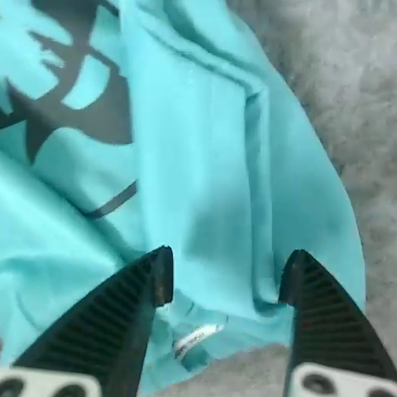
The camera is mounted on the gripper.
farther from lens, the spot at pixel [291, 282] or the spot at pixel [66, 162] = The spot at pixel [66, 162].
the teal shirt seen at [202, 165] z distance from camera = 14.1 cm.
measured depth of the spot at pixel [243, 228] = 14.1 cm.
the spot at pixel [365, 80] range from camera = 13.6 cm.
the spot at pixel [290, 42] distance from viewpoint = 13.1 cm.
